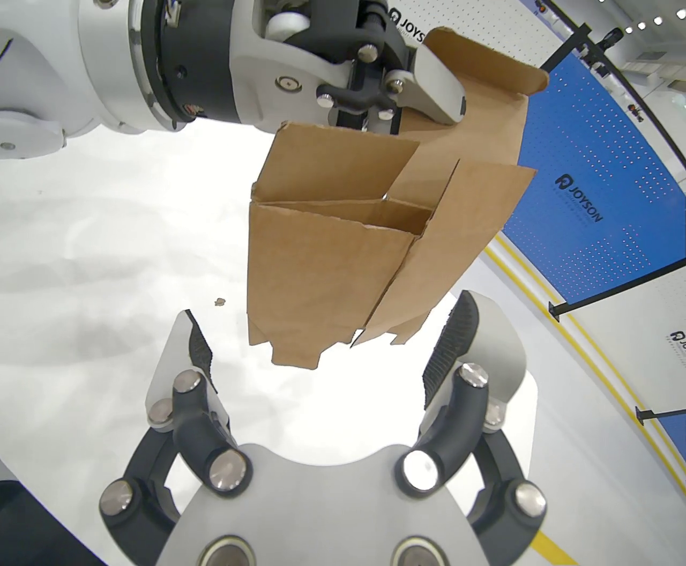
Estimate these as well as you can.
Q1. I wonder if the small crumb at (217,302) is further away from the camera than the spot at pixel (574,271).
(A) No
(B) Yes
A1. A

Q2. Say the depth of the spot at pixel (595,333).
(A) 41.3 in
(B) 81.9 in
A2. B

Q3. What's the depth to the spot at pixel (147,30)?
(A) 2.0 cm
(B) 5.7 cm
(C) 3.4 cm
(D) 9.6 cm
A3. D

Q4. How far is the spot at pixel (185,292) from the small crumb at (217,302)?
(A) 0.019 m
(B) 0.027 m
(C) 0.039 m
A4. C

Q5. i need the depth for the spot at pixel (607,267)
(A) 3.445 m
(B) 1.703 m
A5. B

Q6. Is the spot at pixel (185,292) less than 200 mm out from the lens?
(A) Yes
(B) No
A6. B

